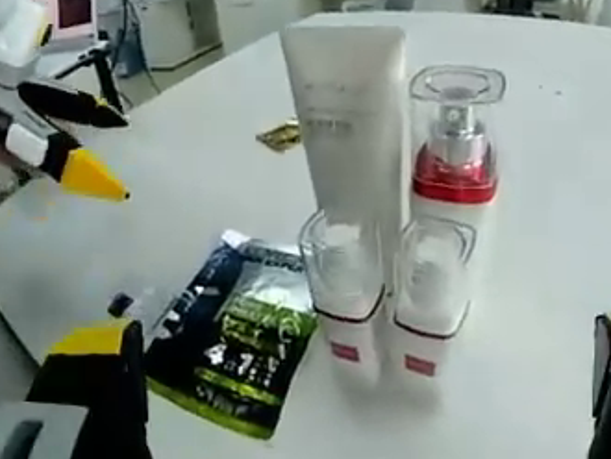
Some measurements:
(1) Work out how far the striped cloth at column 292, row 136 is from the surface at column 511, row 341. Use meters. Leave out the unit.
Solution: Striped cloth not found.
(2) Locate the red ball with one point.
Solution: Red ball not found.
